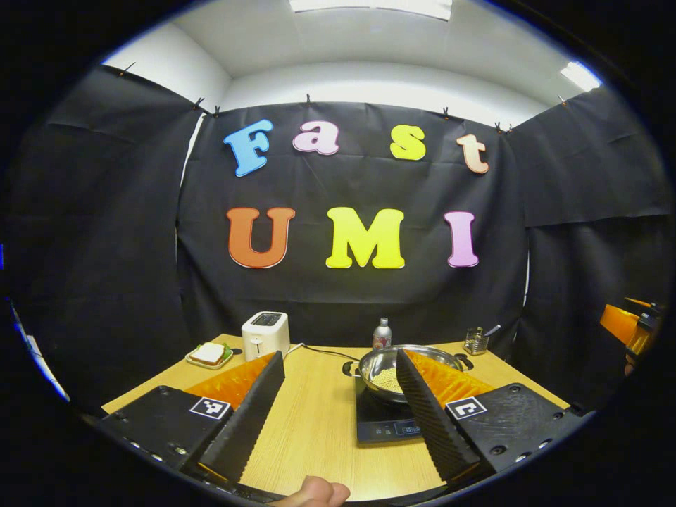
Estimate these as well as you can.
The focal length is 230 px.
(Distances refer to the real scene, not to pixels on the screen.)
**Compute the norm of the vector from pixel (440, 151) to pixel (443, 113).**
I get 14.5 in.

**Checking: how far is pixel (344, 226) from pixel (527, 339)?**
I'd say 45.1 in.

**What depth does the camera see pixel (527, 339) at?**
Pixel (527, 339) sits about 29.8 in away.

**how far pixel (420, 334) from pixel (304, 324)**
The distance is about 20.8 in.

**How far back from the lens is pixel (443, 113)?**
I'd say 39.9 in.

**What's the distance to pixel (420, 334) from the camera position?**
About 35.8 in.

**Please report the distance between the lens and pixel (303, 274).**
Somewhere near 37.7 in.

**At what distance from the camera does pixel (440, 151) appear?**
39.5 in.

